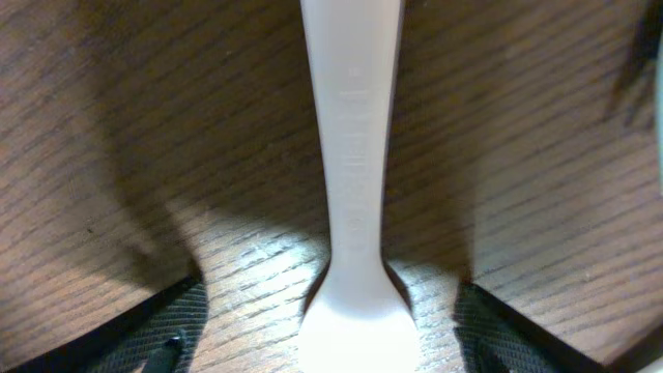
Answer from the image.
Which ways, and how much each, should the gripper shift so its fingertips land on the white spoon (m)? right 0.008, then down 0.005, then back 0.004
